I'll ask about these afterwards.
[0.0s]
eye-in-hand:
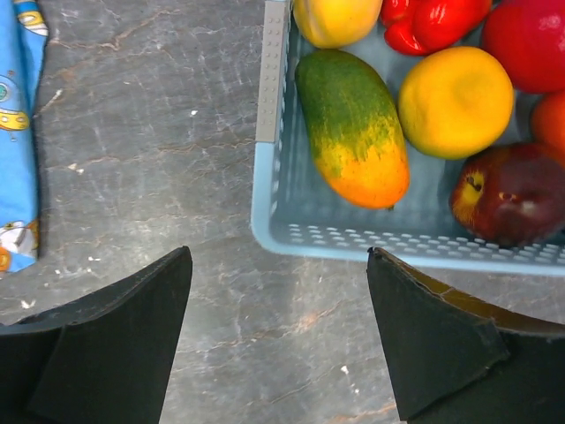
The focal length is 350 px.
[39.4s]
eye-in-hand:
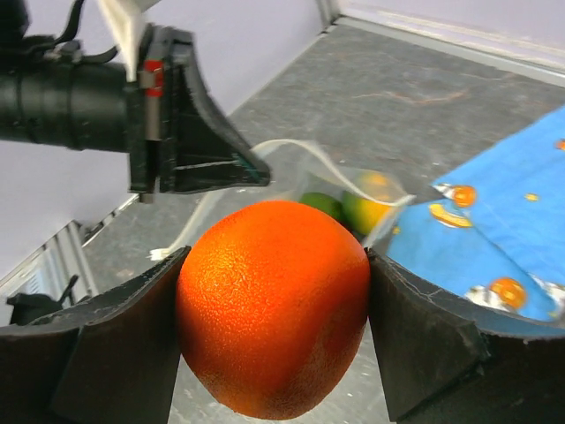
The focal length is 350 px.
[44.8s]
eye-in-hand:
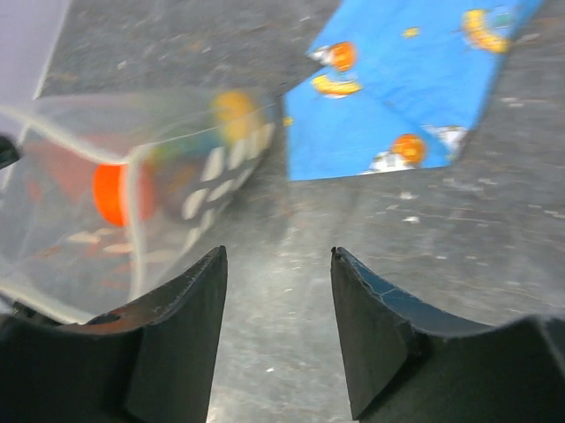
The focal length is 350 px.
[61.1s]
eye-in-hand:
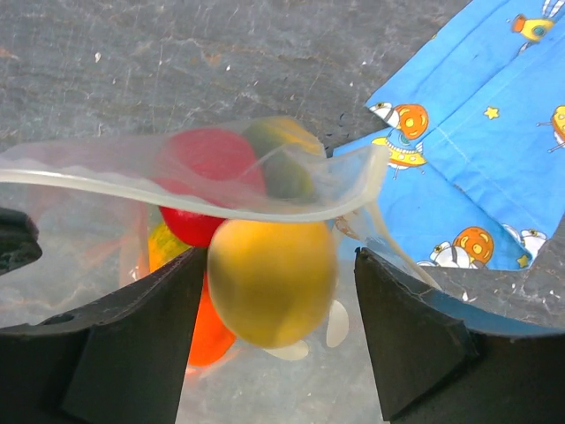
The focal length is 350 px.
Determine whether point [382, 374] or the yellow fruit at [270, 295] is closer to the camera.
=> Point [382, 374].
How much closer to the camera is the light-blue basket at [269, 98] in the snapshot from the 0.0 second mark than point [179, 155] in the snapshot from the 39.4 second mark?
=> 3.8 centimetres.
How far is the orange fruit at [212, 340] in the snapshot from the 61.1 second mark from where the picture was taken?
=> Approximately 23.8 centimetres.
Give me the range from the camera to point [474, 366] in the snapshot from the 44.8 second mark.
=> Approximately 4.6 centimetres.
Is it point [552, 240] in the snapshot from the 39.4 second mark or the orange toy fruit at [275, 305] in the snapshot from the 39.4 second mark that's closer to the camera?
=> The orange toy fruit at [275, 305] in the snapshot from the 39.4 second mark.
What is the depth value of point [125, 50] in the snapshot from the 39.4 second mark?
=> Approximately 17.6 centimetres.
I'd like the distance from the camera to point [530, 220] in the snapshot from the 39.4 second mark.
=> Approximately 38.0 centimetres.
